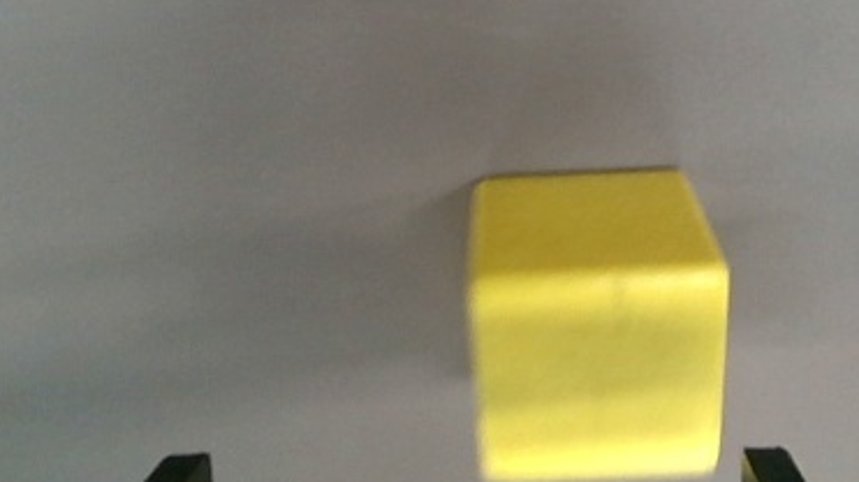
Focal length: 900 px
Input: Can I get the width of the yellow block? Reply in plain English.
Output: The yellow block measures 0.051 metres across.
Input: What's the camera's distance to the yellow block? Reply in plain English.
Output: In this image, the depth of the yellow block is roughly 0.180 metres.
